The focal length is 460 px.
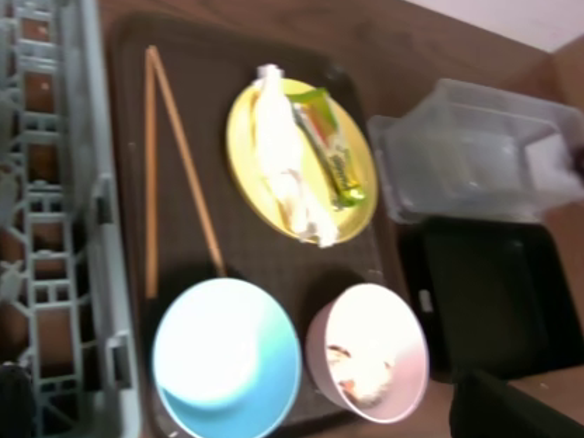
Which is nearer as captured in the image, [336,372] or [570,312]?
[336,372]

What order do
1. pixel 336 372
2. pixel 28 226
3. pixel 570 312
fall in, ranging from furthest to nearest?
1. pixel 570 312
2. pixel 336 372
3. pixel 28 226

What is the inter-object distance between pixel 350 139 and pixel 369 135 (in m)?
0.053

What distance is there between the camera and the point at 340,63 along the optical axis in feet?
1.881

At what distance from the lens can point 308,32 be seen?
22.70 inches

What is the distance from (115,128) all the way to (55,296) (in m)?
0.156

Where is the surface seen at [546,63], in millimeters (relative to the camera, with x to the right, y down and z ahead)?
(492, -302, 958)

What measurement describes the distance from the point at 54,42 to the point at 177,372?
11.32 inches

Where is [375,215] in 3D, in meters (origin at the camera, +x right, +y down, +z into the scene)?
(0.093, -0.004, 0.534)

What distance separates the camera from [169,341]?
0.345 m

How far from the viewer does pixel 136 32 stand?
0.425 meters

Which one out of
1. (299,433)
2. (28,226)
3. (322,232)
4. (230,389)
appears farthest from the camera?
(322,232)

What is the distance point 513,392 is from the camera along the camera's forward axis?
84mm

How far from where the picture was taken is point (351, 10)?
0.646 meters

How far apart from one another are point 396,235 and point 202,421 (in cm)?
31.0

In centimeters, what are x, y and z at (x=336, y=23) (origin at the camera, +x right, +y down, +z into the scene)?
(5.6, -25.7, 61.6)

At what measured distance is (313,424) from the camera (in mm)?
403

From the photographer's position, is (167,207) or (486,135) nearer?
(167,207)

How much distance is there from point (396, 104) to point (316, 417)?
16.40 inches

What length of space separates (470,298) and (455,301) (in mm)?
30

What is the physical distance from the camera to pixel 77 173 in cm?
30.0

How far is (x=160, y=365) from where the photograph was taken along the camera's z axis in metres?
0.336

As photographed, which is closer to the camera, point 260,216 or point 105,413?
point 105,413
